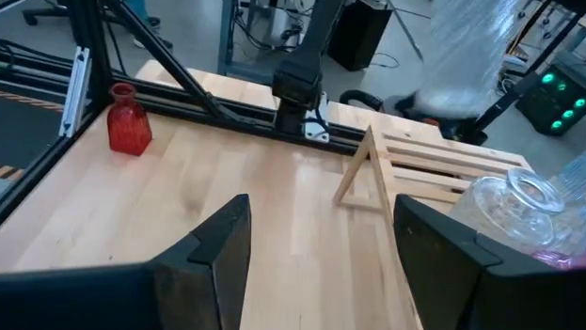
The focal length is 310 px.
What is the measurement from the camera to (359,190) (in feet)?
1.875

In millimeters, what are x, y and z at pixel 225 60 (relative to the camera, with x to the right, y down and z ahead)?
(-418, -644, 1879)

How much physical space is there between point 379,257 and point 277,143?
0.286m

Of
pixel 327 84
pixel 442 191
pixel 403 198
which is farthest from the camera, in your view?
pixel 327 84

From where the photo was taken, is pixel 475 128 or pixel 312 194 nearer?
pixel 312 194

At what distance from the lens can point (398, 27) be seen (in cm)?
391.8

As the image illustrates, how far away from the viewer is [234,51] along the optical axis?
2.002 metres

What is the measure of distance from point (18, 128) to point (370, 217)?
60.6 cm

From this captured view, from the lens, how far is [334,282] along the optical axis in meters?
0.433

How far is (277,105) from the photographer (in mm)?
699

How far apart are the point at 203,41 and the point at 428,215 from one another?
2712mm

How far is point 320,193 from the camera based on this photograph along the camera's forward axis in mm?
546

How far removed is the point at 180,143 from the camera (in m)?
0.554

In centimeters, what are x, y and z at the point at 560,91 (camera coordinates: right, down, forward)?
(239.6, -65.7, 269.9)

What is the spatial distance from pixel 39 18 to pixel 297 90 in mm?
2580

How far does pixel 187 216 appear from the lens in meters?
0.453

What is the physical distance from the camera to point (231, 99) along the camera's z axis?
0.678 m

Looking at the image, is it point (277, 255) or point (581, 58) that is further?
point (581, 58)

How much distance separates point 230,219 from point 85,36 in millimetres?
567

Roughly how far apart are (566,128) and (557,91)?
34.8 cm

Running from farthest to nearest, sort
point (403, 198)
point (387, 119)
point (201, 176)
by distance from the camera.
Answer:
point (387, 119) → point (201, 176) → point (403, 198)

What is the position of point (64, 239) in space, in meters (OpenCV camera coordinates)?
(-0.293, 0.095, 0.389)

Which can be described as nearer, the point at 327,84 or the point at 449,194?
the point at 449,194
